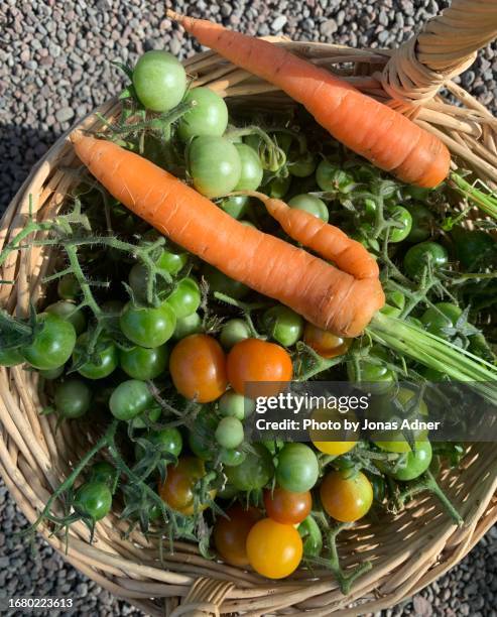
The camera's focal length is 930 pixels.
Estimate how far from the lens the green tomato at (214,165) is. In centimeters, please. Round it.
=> 39 centimeters.
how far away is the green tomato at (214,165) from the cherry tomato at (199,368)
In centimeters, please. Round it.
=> 9 centimeters.
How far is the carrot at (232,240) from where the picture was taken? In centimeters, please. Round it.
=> 42 centimeters.
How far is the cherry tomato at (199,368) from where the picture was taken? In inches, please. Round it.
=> 16 inches.
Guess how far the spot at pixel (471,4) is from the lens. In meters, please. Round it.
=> 0.34 meters.
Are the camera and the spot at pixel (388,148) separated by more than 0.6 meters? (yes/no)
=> No.
